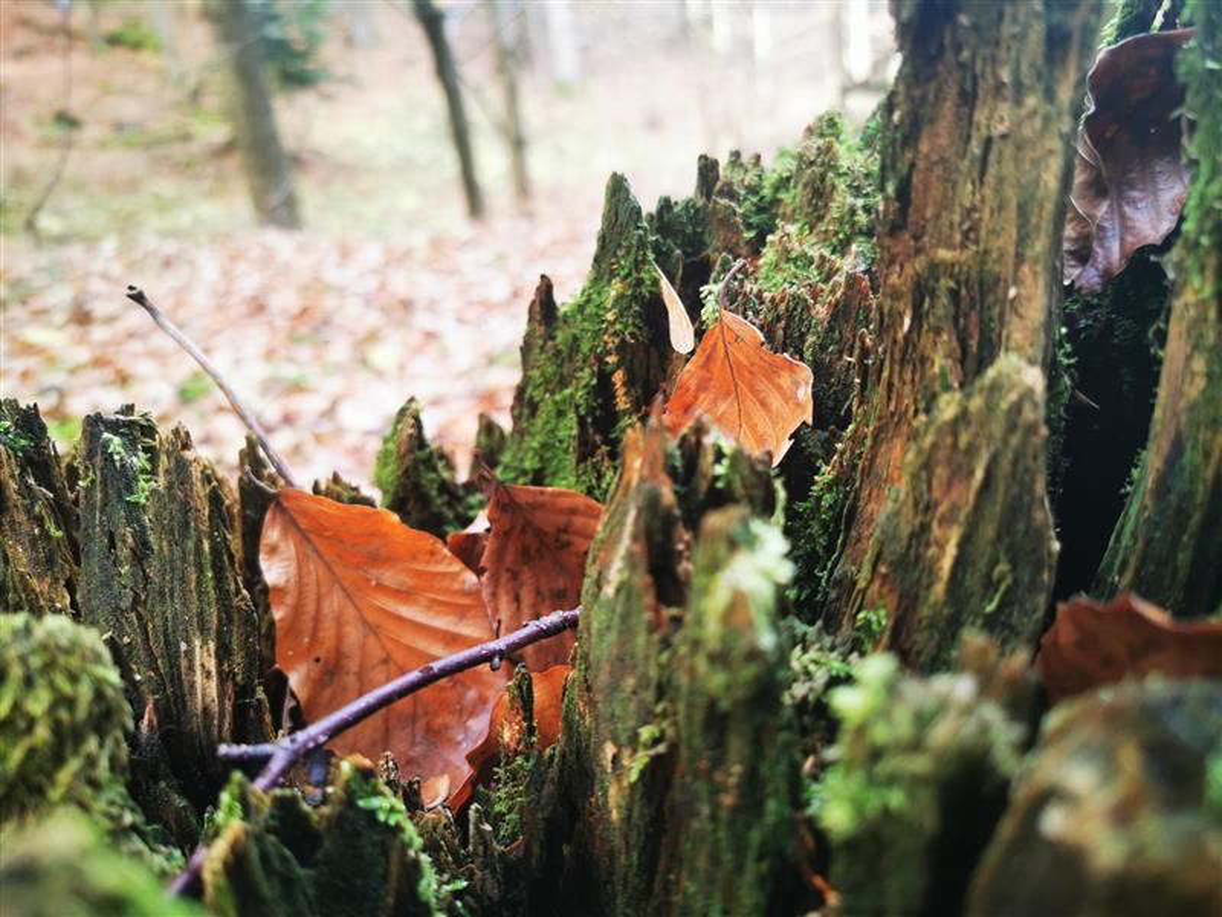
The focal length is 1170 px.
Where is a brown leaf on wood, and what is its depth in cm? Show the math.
Position in the image: (376, 630)
Opposite edges: (287, 489), (468, 771)
Apparent span = sqrt((468 - 287)^2 + (771 - 489)^2) = 335 px
True span ≈ 7.5 cm
Depth = focal length * true span / apparent span = 1170 * 7.5 / 335 = 26.2 cm
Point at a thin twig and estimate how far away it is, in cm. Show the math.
Position in the image: (371, 706)
Opposite edges: (170, 884), (579, 609)
Apparent span = sqrt((579 - 170)^2 + (884 - 609)^2) = 493 px
True span ≈ 9.0 cm
Depth = focal length * true span / apparent span = 1170 * 9.0 / 493 = 21.4 cm
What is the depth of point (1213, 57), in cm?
18.5
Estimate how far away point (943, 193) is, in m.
0.20
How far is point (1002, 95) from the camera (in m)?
0.19
